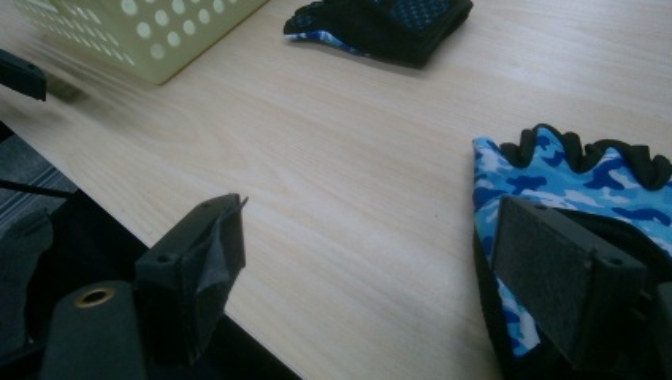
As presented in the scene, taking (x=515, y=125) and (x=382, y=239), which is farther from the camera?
(x=515, y=125)

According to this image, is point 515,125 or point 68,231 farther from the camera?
point 68,231

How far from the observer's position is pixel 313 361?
0.132 m

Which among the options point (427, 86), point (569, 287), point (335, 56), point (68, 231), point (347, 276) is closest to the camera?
point (569, 287)

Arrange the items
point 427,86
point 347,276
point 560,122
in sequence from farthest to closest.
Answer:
1. point 427,86
2. point 560,122
3. point 347,276

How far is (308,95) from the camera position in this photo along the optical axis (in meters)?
0.221

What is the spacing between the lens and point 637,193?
13.8 centimetres

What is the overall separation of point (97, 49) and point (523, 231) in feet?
1.019

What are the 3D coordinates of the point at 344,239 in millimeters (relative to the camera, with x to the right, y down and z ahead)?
(4, 23, 160)

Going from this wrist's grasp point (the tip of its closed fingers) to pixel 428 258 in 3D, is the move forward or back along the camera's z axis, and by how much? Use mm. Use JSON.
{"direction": "forward", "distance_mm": 37}

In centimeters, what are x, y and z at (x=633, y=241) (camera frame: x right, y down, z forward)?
(9.4, 1.6, 10.8)

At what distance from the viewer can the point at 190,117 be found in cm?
22.5

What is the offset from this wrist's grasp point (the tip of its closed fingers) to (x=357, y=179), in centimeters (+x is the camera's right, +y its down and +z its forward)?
(0.3, -1.2, 6.6)

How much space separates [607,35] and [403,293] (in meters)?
0.211

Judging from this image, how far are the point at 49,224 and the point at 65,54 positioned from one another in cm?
14.7

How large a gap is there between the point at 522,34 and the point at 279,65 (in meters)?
0.164

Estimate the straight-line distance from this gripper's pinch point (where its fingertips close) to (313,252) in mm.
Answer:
55

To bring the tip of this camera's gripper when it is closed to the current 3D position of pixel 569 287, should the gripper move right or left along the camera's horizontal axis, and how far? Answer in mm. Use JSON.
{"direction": "right", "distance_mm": 38}

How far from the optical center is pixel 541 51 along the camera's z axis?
21.3 cm

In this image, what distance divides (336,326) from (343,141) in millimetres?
100

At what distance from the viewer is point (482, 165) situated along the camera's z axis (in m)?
0.156

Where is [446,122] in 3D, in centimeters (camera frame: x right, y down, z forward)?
(6.2, -3.7, 19.1)

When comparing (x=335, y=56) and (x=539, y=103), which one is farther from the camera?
(x=335, y=56)

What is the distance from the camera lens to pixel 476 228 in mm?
143

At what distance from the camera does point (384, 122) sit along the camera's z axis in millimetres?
198

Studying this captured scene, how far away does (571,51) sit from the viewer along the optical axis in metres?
0.209

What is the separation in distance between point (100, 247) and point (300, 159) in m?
0.200
